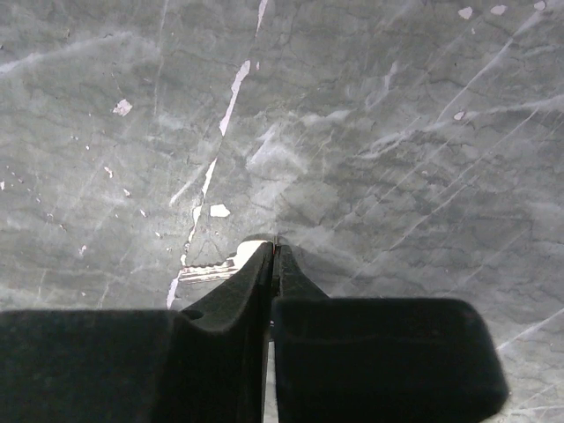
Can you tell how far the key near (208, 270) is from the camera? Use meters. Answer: I'd say 0.165 m.
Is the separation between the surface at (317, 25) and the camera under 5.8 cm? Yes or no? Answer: no
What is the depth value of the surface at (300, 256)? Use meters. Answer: It's roughly 0.158 m from the lens.
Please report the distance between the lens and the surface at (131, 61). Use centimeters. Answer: Close to 13.9 cm.
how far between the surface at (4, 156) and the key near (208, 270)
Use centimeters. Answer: That's roughly 10.7 cm.
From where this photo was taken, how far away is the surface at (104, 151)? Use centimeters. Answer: Around 15.2 cm.
